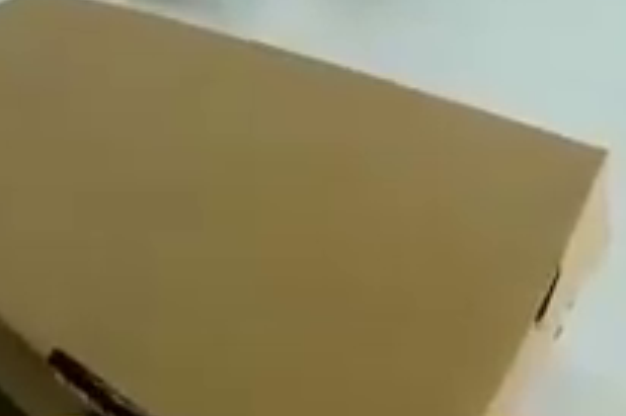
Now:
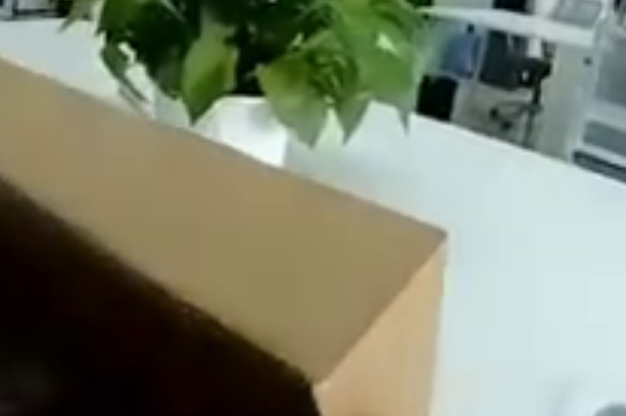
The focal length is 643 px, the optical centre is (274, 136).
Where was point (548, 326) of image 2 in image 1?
[618, 39]
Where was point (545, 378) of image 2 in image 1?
out of view
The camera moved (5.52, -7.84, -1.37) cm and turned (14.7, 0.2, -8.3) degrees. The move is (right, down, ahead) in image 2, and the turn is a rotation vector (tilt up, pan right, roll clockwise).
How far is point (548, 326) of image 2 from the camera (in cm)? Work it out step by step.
Same point in image 1: (618, 39)
Lens distortion: too large to triangulate
Depth ≈ 50.3 cm
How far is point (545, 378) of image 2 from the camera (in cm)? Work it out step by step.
Same point in image 1: out of view, so can't triangulate
Depth ≈ 43.2 cm
